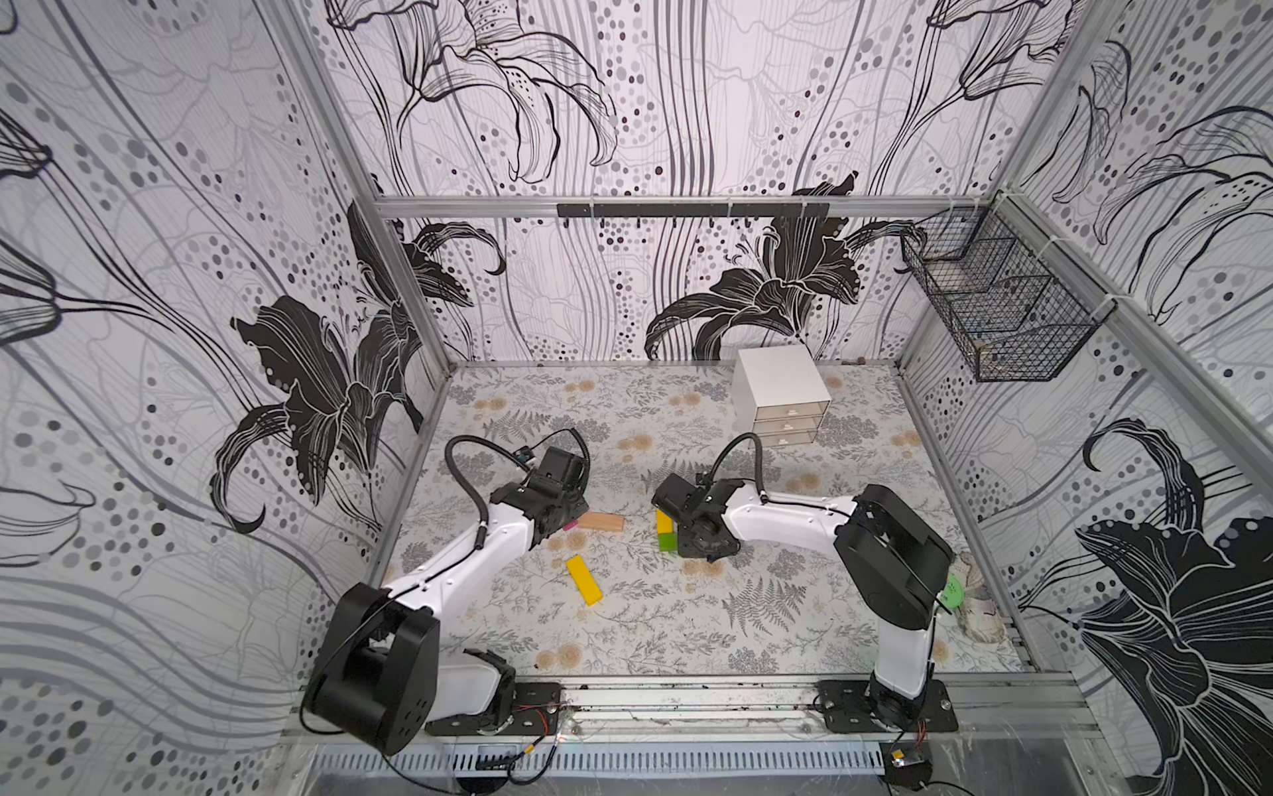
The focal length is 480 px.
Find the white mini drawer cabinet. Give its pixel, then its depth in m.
(782, 399), 0.980 m
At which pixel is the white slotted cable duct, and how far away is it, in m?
(805, 756), 0.715 m
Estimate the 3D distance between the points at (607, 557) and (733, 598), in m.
0.242
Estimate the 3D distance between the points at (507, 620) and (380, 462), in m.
0.429
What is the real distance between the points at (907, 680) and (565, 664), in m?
0.508
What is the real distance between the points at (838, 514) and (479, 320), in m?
0.951
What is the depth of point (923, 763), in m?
0.721
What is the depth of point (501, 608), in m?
0.859
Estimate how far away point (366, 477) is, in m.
0.954
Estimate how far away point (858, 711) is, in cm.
74.2
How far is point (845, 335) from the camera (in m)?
1.220
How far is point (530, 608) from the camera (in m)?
0.859
